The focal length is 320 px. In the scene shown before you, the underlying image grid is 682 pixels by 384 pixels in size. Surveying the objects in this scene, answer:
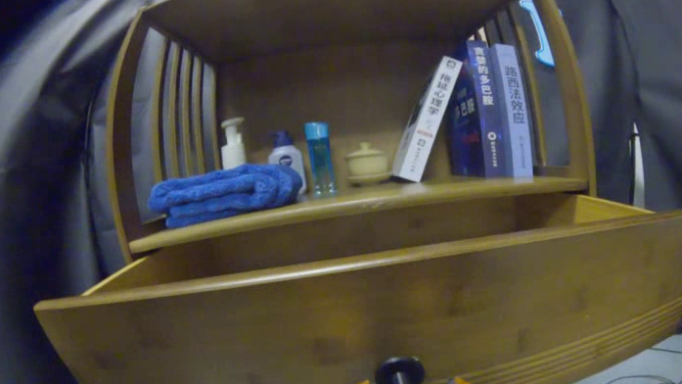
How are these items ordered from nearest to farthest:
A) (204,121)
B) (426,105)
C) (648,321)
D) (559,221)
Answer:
(648,321)
(559,221)
(426,105)
(204,121)

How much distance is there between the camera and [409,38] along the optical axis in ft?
2.060

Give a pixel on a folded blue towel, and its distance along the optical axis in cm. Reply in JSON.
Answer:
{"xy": [227, 190], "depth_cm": 34.9}

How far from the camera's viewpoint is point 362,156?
53.5 cm

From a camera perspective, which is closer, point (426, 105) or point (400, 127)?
point (426, 105)

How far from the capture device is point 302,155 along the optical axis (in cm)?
64.2

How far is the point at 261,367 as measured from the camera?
0.138 metres

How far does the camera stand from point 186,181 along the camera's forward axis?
365mm

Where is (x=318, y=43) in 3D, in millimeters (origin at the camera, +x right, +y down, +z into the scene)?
(-69, -374, 629)

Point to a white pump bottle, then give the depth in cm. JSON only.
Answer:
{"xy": [234, 143], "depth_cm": 57.2}

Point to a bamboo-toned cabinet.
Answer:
[358,17]

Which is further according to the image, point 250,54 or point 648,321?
point 250,54

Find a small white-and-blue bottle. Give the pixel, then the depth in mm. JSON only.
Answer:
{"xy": [287, 158], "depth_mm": 578}

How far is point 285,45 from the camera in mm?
611

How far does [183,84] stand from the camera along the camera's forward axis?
0.480 metres

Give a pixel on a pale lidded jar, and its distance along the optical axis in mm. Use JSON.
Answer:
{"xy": [366, 164], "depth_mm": 538}

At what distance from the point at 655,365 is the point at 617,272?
1.170 metres

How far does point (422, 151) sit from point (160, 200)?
0.369m

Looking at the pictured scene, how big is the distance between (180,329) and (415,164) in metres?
0.407

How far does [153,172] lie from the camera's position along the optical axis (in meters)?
0.396

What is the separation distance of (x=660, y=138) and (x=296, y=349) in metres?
1.267

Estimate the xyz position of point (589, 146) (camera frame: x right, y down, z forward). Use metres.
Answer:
(0.279, -0.082, 0.292)
